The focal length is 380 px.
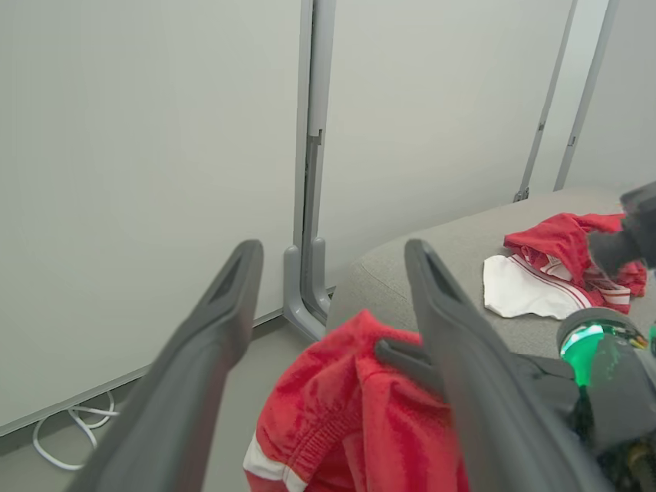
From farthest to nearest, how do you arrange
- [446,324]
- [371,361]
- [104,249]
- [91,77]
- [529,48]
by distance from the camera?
[529,48] → [104,249] → [91,77] → [371,361] → [446,324]

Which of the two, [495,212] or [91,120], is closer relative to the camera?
[91,120]

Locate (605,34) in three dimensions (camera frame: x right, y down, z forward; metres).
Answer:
(0.898, -0.681, 1.107)

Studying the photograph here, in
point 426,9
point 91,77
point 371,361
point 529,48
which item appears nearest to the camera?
point 371,361

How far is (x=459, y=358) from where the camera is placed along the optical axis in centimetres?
6.6

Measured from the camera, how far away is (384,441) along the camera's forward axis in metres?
0.15

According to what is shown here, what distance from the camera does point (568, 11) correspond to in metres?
1.16

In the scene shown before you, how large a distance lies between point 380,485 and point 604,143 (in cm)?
146.3

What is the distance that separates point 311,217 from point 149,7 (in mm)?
500

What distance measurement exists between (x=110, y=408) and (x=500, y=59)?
1.30 metres

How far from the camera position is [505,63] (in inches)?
42.22

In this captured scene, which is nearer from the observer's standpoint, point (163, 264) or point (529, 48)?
point (163, 264)

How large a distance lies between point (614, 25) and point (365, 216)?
40.22 inches

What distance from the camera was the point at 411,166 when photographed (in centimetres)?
101.4

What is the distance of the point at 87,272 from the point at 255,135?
0.36 m

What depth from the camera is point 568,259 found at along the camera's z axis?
480 millimetres

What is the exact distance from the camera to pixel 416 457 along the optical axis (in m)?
0.15

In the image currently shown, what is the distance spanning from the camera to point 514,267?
21.81 inches

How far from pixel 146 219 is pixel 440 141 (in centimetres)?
79.2

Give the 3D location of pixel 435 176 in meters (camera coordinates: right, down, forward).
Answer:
(0.323, -0.208, 1.098)

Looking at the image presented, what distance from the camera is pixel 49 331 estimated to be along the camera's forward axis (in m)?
0.61

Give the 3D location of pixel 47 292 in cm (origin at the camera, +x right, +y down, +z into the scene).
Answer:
(-42.6, 7.1, 58.3)

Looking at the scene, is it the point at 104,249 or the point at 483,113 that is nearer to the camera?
the point at 104,249
